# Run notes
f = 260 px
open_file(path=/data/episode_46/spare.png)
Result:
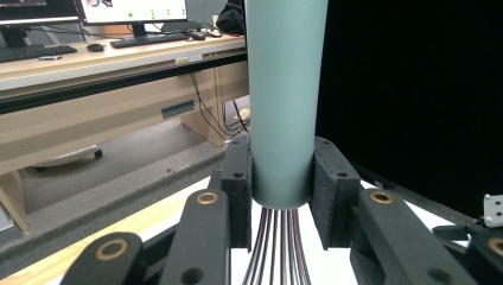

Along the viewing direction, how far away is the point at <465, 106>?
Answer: About 0.78 m.
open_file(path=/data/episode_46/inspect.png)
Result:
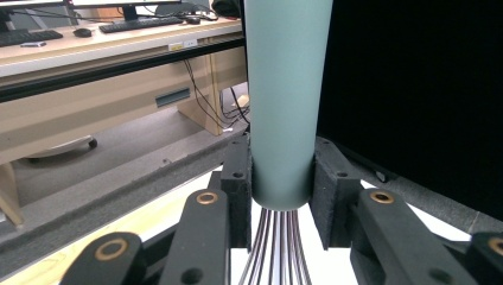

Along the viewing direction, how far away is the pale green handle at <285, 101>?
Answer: Estimated at 0.08 m.
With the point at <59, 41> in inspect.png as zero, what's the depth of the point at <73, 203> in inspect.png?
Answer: Looks like 0.18 m.
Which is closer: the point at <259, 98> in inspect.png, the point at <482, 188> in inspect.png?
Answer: The point at <259, 98> in inspect.png is in front.
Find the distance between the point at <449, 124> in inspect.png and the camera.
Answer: The point at <449, 124> in inspect.png sits about 0.80 m away.
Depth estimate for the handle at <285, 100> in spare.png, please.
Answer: 0.08 m, roughly.
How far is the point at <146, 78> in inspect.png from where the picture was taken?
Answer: Maybe 1.37 m.
